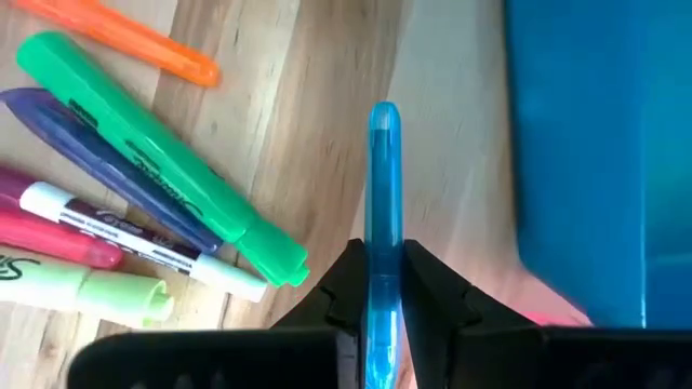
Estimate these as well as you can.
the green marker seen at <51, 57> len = 12.1 centimeters
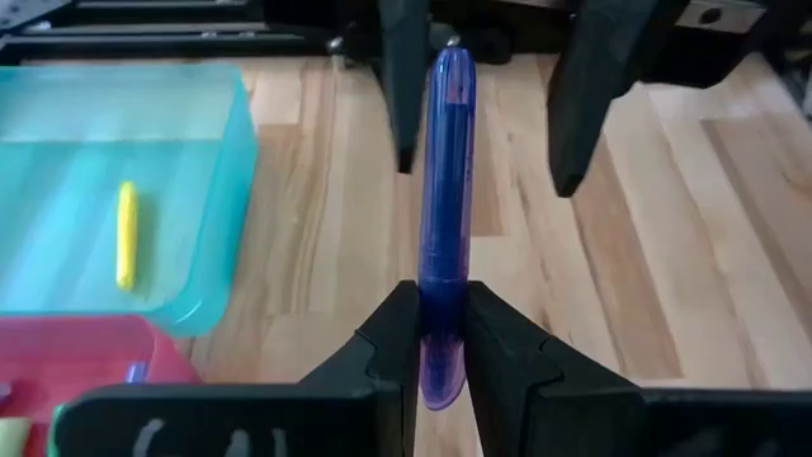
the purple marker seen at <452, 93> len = 8.6 centimeters
